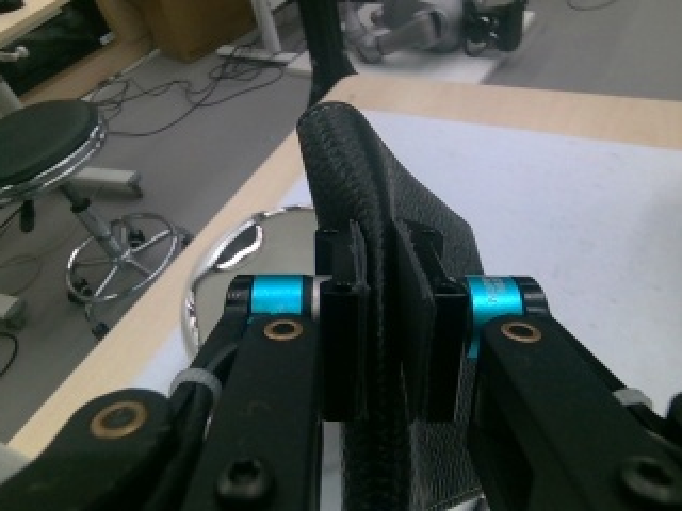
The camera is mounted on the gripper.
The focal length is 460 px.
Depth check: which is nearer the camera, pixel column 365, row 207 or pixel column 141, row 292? Pixel column 365, row 207, by the look of it.
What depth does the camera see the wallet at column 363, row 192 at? It's about 0.12 m away.
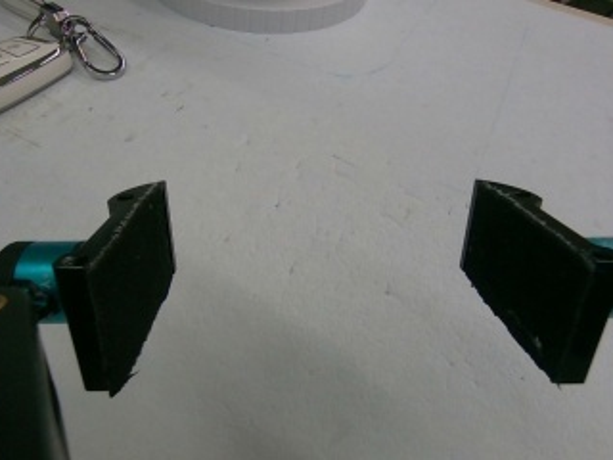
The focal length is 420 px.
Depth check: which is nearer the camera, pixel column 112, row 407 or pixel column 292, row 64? Pixel column 112, row 407, by the look of it.
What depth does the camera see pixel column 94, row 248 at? It's about 0.07 m away.
